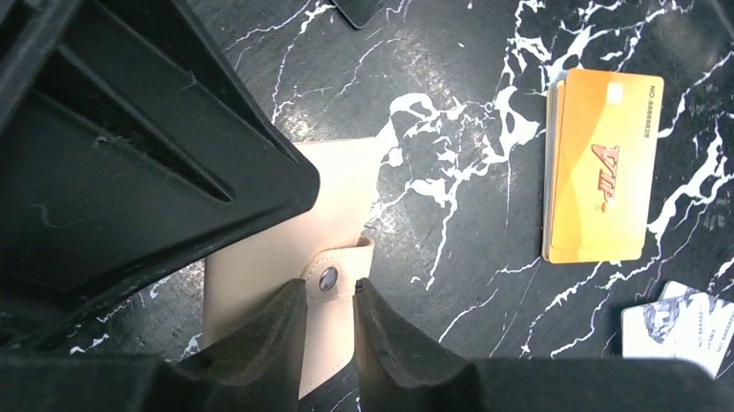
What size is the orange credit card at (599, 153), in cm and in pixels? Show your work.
Physical span ~ 9.2 cm
Edge pixels: (588, 260), (608, 71)
Span in the image = sqrt((608 - 588)**2 + (260 - 71)**2) = 190 px
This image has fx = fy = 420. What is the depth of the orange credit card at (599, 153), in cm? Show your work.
Distance from the camera = focal length * physical span / span in the image = 420 * 9.2 / 190 = 20.3 cm
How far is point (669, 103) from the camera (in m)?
0.211
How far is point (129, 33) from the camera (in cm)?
8.0
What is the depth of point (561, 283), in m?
0.212
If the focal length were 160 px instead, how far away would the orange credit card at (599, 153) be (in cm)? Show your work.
Distance from the camera = focal length * physical span / span in the image = 160 * 9.2 / 190 = 7.7 cm
